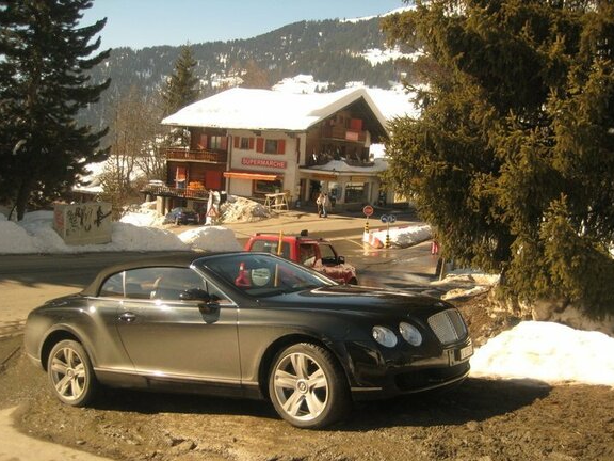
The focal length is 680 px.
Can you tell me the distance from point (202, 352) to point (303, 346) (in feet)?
3.07

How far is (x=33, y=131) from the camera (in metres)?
30.0

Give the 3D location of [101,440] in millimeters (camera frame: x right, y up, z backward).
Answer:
(-1609, -1643, -5353)

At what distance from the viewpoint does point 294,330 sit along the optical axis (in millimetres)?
5033

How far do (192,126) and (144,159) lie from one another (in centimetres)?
1938

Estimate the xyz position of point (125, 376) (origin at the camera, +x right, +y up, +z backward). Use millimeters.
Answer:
(-1580, -1265, -5930)

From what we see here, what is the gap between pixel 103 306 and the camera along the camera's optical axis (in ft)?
20.2

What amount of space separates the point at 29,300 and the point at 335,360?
9606mm

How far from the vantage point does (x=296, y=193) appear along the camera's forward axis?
5752 centimetres

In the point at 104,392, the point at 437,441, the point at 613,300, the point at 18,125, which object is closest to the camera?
the point at 437,441

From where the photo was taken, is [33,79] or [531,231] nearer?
[531,231]

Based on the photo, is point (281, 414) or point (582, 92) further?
point (582, 92)

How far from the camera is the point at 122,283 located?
20.5ft

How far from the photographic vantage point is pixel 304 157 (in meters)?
58.4

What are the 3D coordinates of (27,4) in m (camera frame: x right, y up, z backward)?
(-12.09, 9.75, -29.54)

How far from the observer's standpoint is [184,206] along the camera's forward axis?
5926cm

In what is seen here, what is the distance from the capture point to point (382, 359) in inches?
190

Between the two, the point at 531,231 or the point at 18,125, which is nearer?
the point at 531,231

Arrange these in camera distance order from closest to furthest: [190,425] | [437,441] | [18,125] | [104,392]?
[437,441] < [190,425] < [104,392] < [18,125]

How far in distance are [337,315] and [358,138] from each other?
59.3 m

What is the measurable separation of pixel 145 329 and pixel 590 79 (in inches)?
206

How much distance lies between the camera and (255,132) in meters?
59.4

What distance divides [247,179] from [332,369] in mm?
55120
